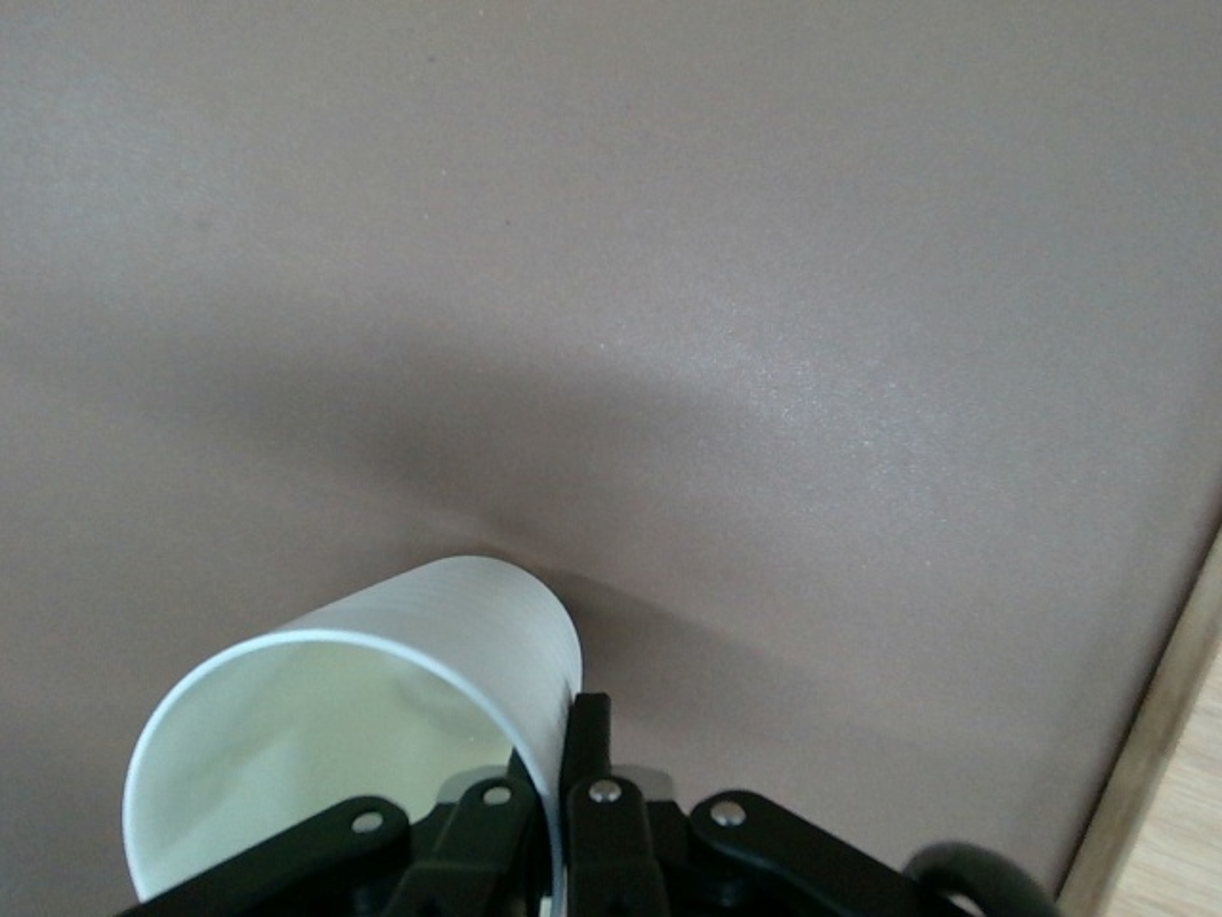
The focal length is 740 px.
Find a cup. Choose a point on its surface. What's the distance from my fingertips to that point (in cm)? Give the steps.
Where the fingertips would meet: pixel (567, 730), depth ≈ 16.4 cm
Cup: pixel (405, 686), depth ≈ 19.5 cm
Ahead = object depth - fingertip depth = 19.5 - 16.4 = 3.1 cm
Right of the fingertips ≈ -4.5 cm
Down from the fingertips ≈ 0.0 cm
Distance = sqrt(ahead^2 + right^2 + down^2) = sqrt(3.1^2 + (-4.5)^2 + 0.0^2) = 5.5 cm
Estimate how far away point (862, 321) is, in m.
0.20
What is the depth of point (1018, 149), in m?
0.19
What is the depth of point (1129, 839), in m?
0.19
